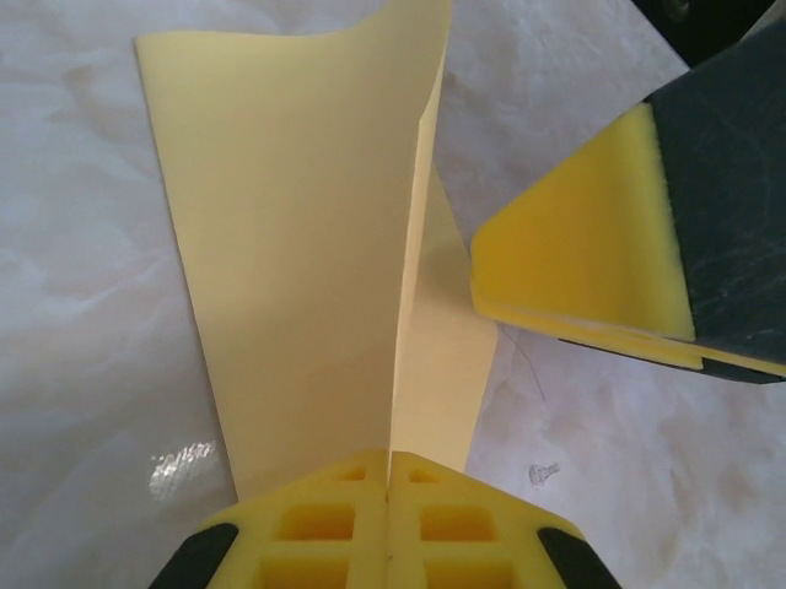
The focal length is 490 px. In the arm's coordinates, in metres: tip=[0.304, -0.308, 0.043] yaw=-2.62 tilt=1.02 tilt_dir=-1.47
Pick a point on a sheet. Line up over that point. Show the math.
Sheet: pixel (307, 246)
Where the gripper would land: (323, 483)
Offset right in the picture ~ -0.009 m
Offset up in the picture ~ 0.062 m
Picture right, in the arm's axes = (cos(yaw), sin(yaw)) = (cos(-2.62), sin(-2.62)) = (-0.867, -0.498)
Picture up, in the arm's axes = (-sin(yaw), cos(yaw)) = (0.498, -0.867)
Move = offset right * picture right + offset up * picture up = -0.009 * (-0.867, -0.498) + 0.062 * (0.498, -0.867) = (0.039, -0.049) m
New position = tip + move = (0.304, -0.308) + (0.039, -0.049) = (0.343, -0.357) m
Distance to move = sqrt(0.039**2 + (-0.049)**2) = 0.063 m
Lined up before the move (within 0.02 m)? 0.063 >= 0.02, so no
